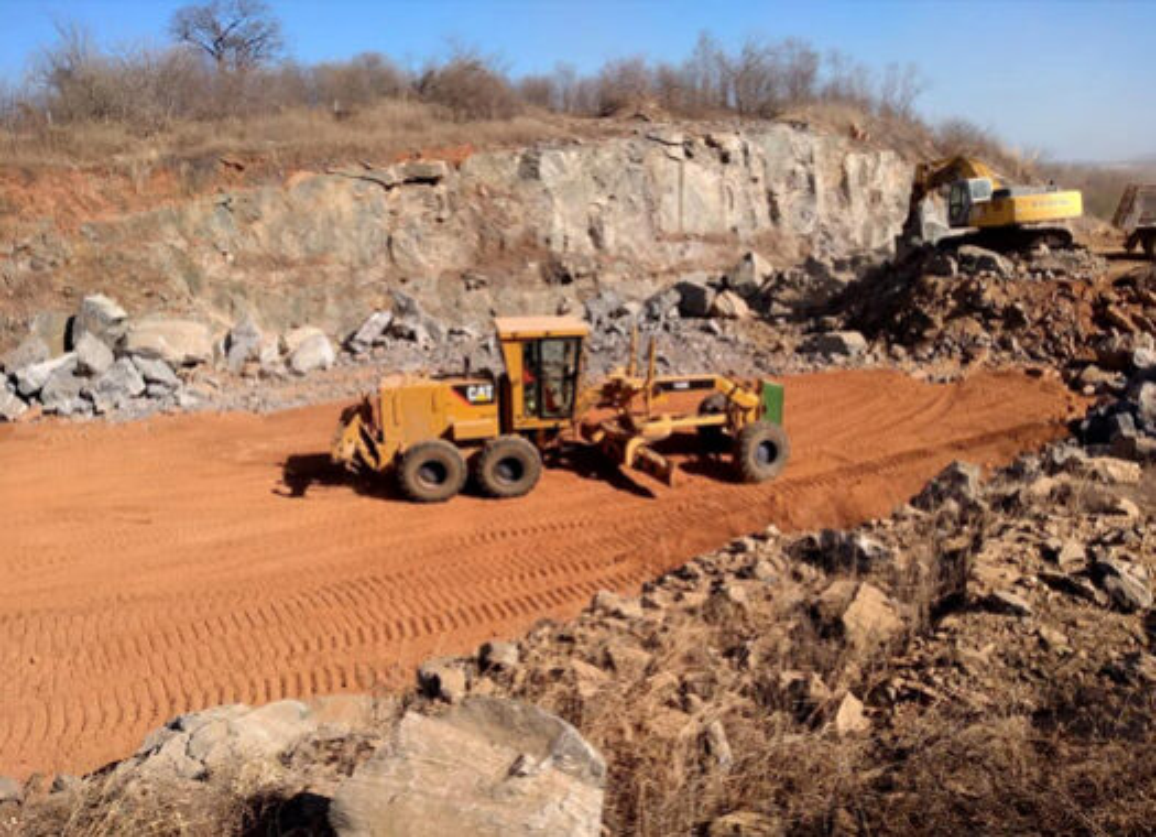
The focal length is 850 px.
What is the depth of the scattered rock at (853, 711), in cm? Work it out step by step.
Opposite edges: (847, 692), (847, 733)
True size ~ 20.4 cm
Size in the image = 733 - 692 = 41 px
Depth = focal length * true size / size in the image = 850 * 20.4 / 41 = 422.9 cm
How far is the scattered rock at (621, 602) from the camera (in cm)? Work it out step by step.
Opposite edges: (593, 598), (643, 611)
True size ~ 40.6 cm
Size in the image = sqrt((643 - 593)**2 + (611 - 598)**2) = 52 px
Depth = focal length * true size / size in the image = 850 * 40.6 / 52 = 663.7 cm
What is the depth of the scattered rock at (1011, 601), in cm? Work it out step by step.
Opposite edges: (984, 599), (1031, 607)
True size ~ 28.6 cm
Size in the image = sqrt((1031 - 984)**2 + (607 - 599)**2) = 48 px
Depth = focal length * true size / size in the image = 850 * 28.6 / 48 = 506.5 cm
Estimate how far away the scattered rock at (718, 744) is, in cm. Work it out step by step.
Opposite edges: (709, 721), (727, 769)
True size ~ 22.9 cm
Size in the image = sqrt((727 - 709)**2 + (769 - 721)**2) = 51 px
Depth = focal length * true size / size in the image = 850 * 22.9 / 51 = 381.7 cm
